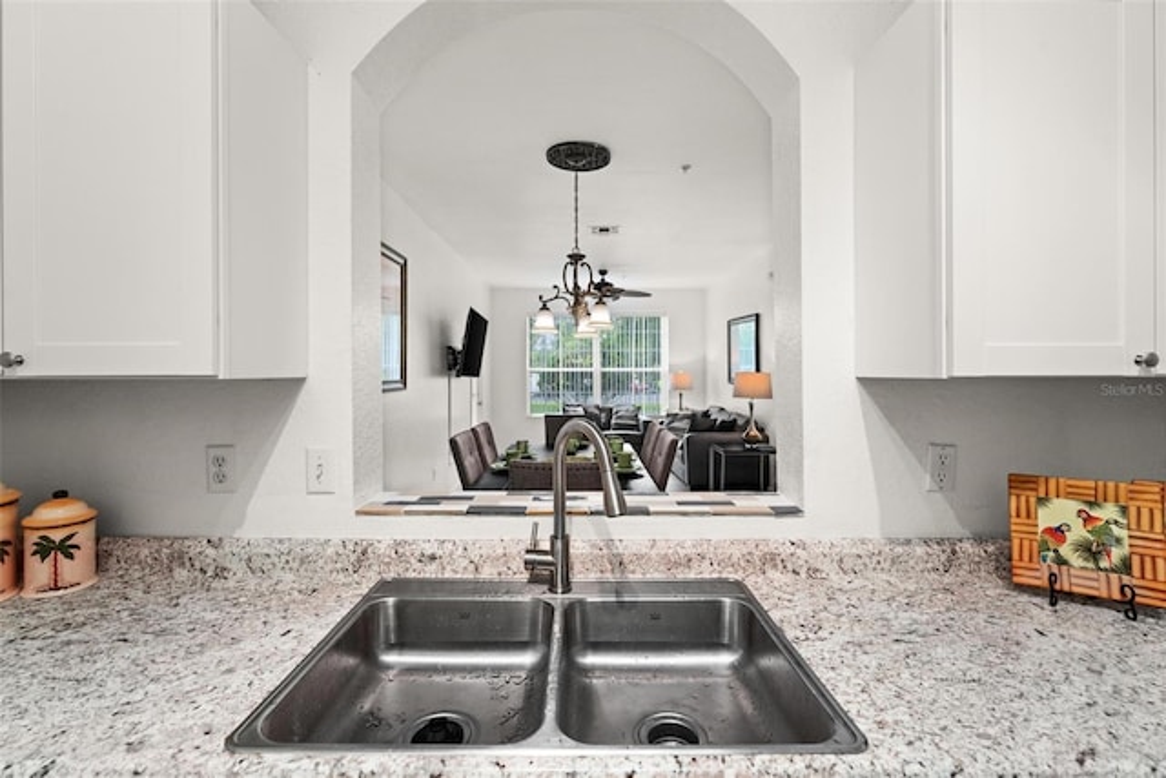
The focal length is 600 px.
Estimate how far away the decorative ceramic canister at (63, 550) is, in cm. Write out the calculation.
Edge pixels: (60, 489), (60, 594)
Real size ≈ 23.0 cm
Size in pixels = 594 − 489 = 105 px
Depth = focal length × real size ÷ size in pixels = 600 × 23.0 ÷ 105 = 131.4 cm
